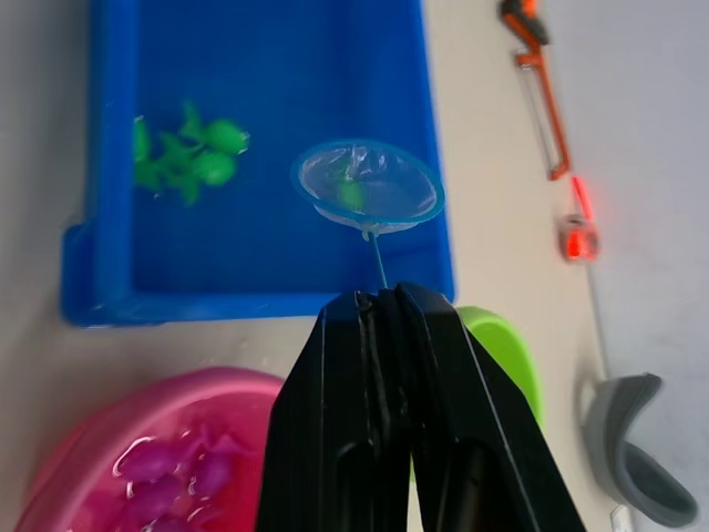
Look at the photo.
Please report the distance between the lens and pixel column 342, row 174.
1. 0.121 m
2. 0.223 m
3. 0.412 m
2. 0.223 m

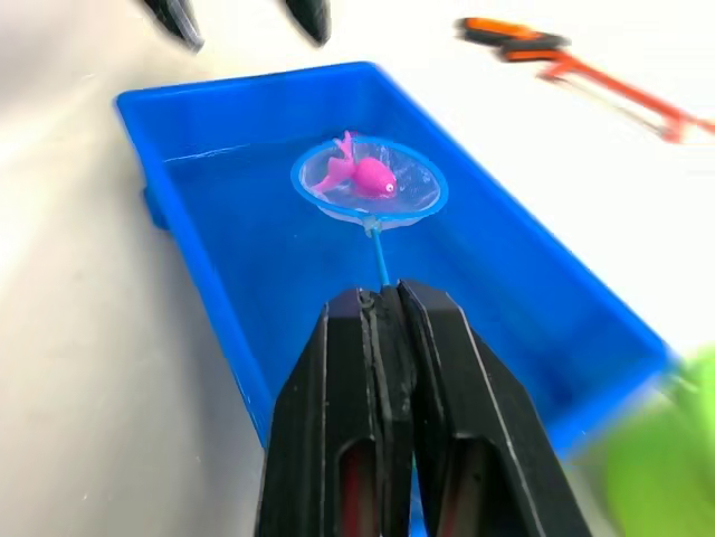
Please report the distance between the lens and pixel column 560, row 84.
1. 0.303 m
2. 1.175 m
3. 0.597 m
3. 0.597 m

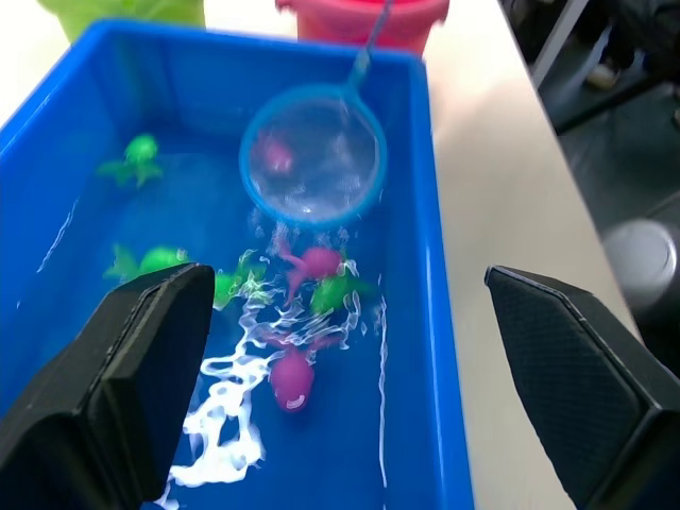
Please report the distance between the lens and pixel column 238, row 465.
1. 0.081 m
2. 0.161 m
2. 0.161 m

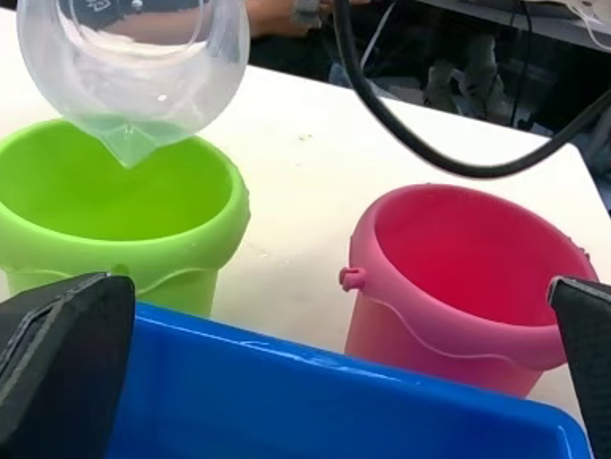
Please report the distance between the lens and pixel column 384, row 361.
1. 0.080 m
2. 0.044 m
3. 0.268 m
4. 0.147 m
3. 0.268 m

